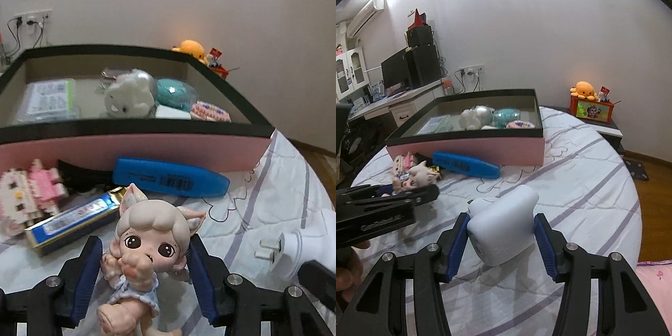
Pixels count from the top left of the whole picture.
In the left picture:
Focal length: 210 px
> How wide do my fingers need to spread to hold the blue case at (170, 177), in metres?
0.025 metres
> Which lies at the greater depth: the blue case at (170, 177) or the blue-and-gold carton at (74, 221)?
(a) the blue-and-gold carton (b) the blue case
b
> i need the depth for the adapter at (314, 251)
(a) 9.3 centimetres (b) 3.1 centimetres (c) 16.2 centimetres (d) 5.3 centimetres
a
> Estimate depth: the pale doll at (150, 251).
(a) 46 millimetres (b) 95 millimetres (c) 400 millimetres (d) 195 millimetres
b
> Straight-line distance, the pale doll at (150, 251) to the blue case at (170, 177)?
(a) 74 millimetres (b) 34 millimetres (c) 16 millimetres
a
